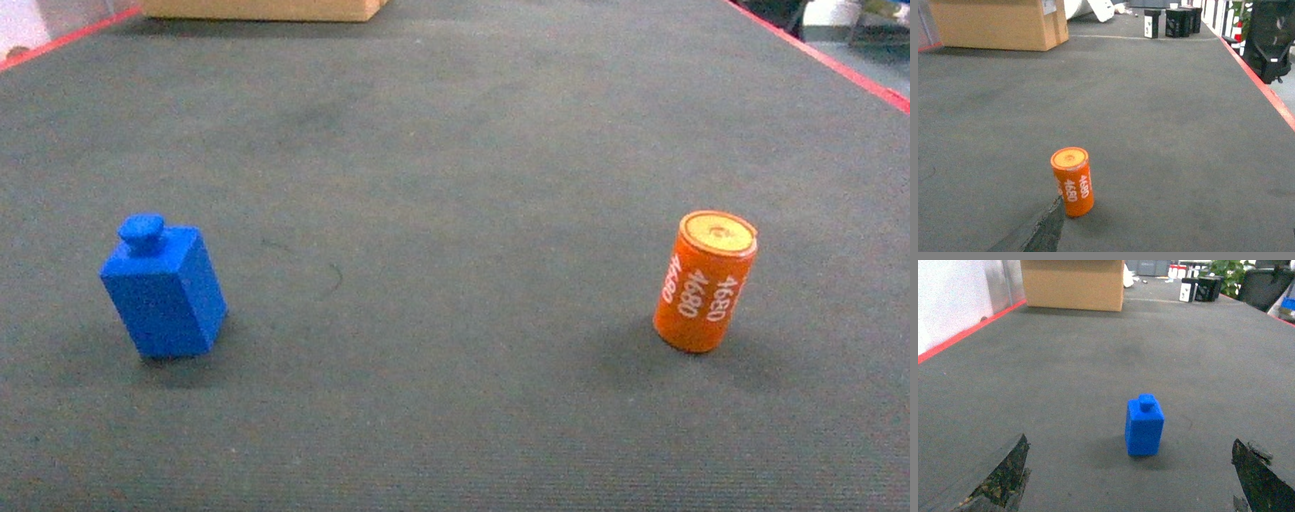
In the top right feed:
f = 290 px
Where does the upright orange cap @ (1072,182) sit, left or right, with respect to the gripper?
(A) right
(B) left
B
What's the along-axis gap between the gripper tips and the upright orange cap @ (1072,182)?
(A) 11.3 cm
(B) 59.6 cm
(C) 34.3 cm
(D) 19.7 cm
D
